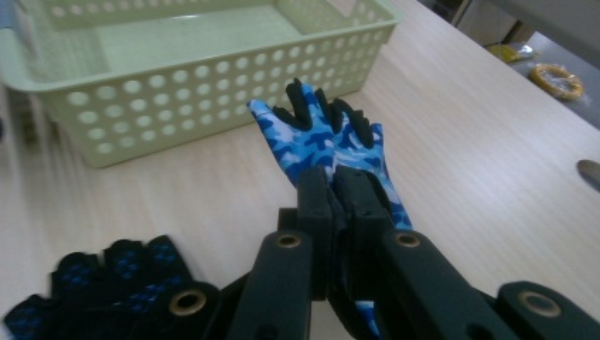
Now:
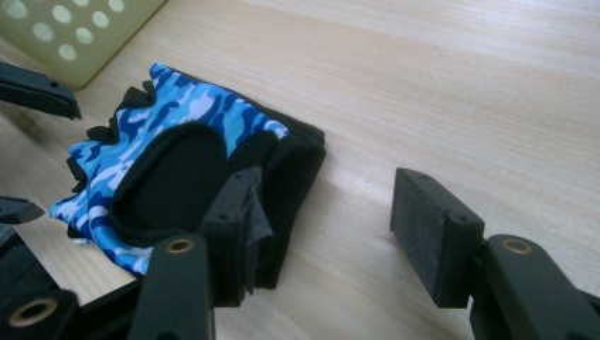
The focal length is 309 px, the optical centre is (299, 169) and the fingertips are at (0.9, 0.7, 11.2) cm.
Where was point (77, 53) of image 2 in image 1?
[112, 150]
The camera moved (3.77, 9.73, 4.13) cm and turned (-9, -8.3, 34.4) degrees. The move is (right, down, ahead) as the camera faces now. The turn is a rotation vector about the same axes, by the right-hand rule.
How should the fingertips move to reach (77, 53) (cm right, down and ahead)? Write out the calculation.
Match in image 1: (112, 150)
Lens distortion: small
Corrected for the turn = (112, 150) rotated by (9, 8.3, -34.4) degrees = (173, 196)
Disparity in y = 196 - 53 = 143 px
Pixels from centre = 196 - 169 = 27 px
Depth = (focal length * move down - pixels from centre * move ahead) / disparity = (309 * 9.73 - 27 * 4.13) / 143 = (3006.57 - 111.51) / 143 = 2895.06 / 143 = 20.2 cm
Right of the camera ~ -14.7 cm
Down from the camera ~ -7.8 cm
Offset = (right, down, depth) - fingertips = (-14.7, -7.8, 20.2) - (0.9, 0.7, 11.2) = (-15.6, -8.5, 9.0) cm
Between the fingers? no
